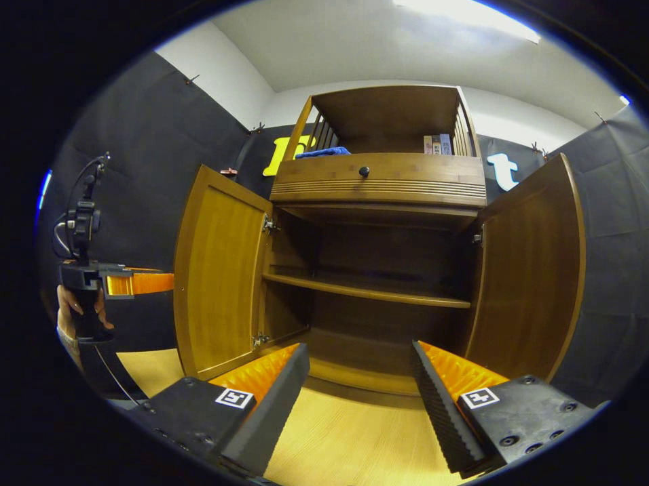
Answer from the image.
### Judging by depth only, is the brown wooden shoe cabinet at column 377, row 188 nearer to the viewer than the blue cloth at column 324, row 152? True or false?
True.

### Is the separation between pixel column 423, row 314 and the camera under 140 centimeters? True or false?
True.

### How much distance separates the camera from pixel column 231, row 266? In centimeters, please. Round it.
46

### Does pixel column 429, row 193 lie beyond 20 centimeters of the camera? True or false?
True.

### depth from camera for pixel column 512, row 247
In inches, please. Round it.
9

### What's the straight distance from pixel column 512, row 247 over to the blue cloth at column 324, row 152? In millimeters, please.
577

